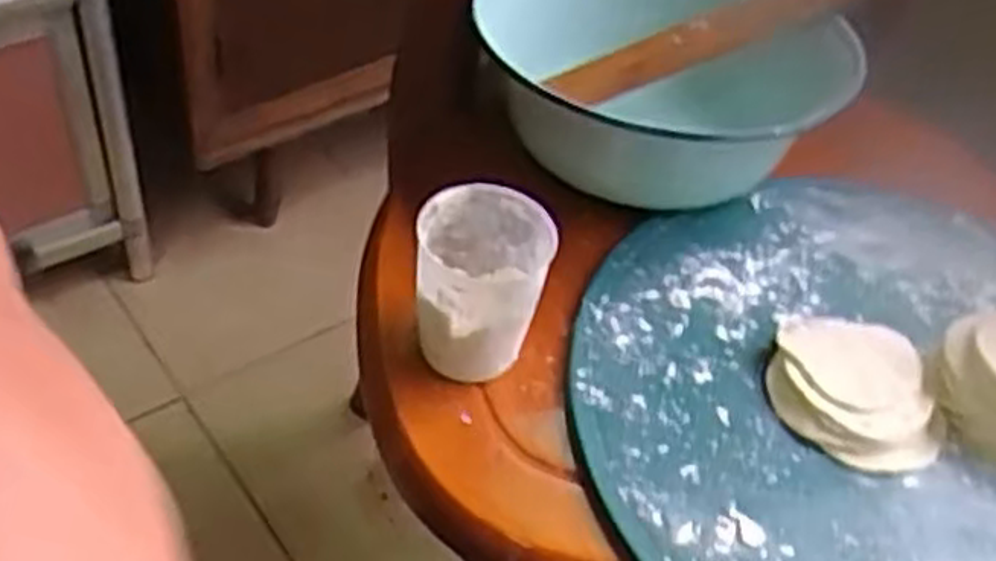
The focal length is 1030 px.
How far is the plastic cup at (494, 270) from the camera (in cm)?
49.1
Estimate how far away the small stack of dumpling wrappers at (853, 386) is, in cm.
50.6
